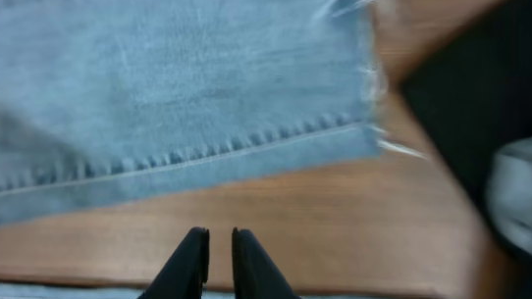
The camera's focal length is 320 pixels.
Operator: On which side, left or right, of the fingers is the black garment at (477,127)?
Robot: right
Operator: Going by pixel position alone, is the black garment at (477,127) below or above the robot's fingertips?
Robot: above
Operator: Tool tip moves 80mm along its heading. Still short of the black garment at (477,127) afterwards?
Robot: yes
